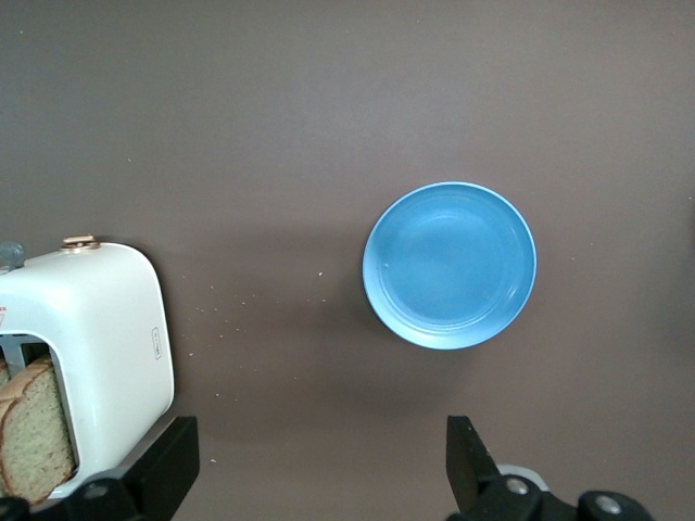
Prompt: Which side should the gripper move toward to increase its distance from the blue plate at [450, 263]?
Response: left

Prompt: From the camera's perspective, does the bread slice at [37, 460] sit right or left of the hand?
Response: left

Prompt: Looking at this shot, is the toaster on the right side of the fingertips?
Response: nope

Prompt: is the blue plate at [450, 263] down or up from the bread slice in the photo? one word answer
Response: up

